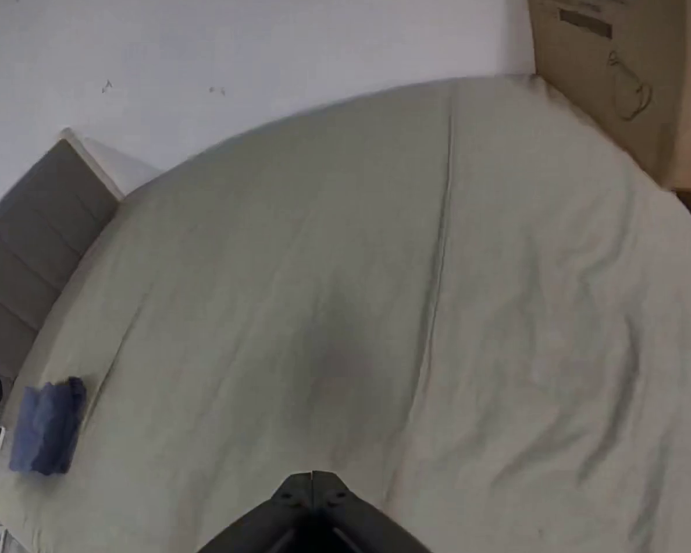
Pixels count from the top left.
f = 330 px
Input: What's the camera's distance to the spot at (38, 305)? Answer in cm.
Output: 69.5
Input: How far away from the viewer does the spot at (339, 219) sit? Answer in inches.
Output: 19.5
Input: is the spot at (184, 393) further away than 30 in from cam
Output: No
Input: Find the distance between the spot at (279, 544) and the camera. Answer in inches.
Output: 2.4
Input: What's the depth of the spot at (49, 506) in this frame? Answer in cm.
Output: 28.5
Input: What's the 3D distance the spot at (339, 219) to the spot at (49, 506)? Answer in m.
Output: 0.671
